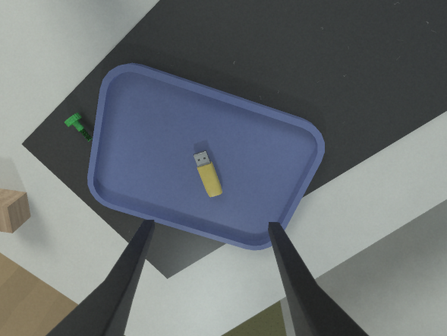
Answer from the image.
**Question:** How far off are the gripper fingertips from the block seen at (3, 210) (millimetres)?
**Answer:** 215 millimeters

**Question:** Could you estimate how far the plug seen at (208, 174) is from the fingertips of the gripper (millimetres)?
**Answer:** 91 millimeters

